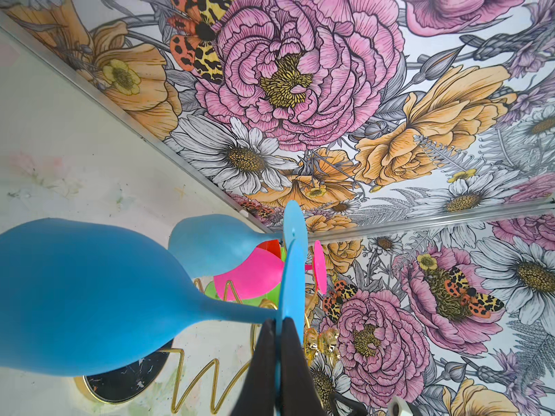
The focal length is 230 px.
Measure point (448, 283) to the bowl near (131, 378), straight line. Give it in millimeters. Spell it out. Nine hundred twenty-three millimetres
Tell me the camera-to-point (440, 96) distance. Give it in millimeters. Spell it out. Four hundred forty-one millimetres
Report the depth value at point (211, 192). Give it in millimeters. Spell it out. Six hundred forty-two millimetres
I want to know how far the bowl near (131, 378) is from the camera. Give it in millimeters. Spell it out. Three hundred sixty millimetres
